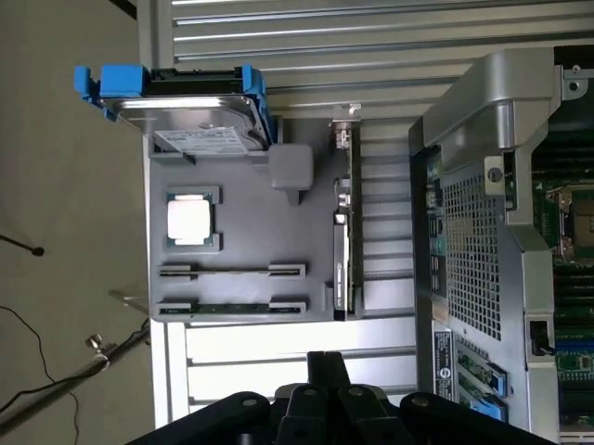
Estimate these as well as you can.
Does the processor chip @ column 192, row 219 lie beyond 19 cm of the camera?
yes
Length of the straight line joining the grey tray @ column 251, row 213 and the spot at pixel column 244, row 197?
Just about 1.9 cm.
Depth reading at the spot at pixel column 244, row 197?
It's about 37.3 cm away.
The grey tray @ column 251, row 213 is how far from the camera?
37.3 cm, roughly.
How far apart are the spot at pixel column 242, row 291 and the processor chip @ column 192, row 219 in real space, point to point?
Close to 8.8 cm.
